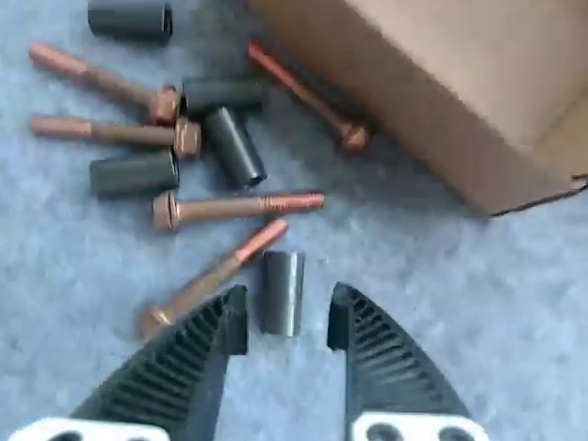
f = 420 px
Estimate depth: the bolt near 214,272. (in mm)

Depth: 182 mm.

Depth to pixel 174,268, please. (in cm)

19 cm, roughly.

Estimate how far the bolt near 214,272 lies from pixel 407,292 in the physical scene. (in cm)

9 cm

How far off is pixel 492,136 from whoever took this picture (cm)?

Approximately 15 cm.

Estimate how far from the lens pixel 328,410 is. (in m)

Somewhere near 0.18 m.

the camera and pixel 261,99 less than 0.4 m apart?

Yes

